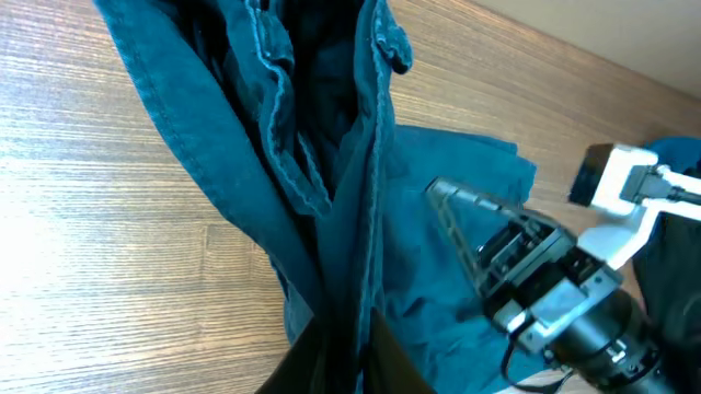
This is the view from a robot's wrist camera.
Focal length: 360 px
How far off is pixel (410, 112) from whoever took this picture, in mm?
370

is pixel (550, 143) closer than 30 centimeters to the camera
No

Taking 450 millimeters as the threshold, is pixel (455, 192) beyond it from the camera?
No

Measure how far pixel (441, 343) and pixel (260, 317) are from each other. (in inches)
7.3

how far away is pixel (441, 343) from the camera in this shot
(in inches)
13.9

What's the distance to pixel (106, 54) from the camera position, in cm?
25.2

